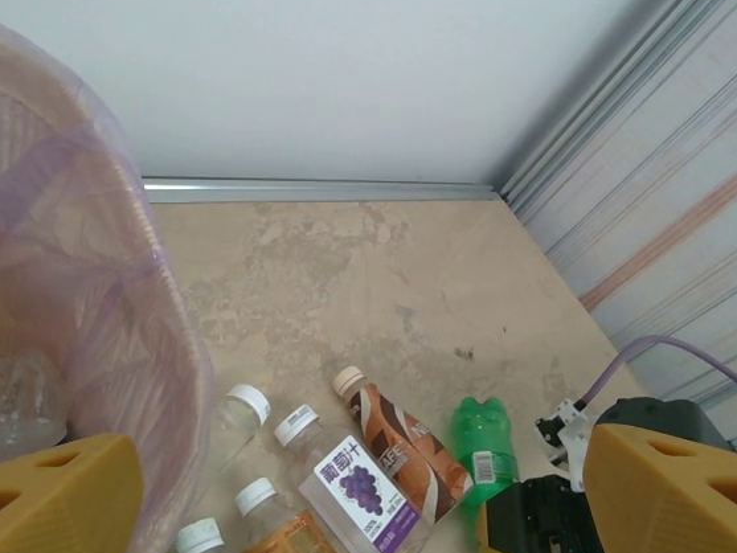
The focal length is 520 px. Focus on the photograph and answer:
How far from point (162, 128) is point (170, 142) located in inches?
0.97

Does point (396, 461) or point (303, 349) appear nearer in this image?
point (396, 461)

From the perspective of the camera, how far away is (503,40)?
75.9cm

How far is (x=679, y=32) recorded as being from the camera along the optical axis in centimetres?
78.2

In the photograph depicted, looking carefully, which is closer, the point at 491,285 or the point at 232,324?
the point at 232,324

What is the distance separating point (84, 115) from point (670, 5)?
0.881 m

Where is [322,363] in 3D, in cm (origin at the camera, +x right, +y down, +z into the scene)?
(-5.0, 9.3, 55.7)

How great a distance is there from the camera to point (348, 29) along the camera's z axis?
0.627 m

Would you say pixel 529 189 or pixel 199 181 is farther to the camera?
pixel 529 189

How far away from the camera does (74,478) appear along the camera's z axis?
7.4 cm

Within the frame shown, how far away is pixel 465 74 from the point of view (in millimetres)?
785

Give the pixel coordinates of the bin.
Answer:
(134, 293)

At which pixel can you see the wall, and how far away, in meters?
(332, 54), 0.646 meters

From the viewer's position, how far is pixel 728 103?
29.40 inches

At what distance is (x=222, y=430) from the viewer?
1.455 feet

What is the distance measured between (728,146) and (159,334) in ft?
2.809

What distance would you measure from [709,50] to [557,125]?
24.7cm

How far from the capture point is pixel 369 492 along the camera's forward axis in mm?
444

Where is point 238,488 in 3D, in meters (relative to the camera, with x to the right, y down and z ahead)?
(-0.110, 0.180, 0.436)
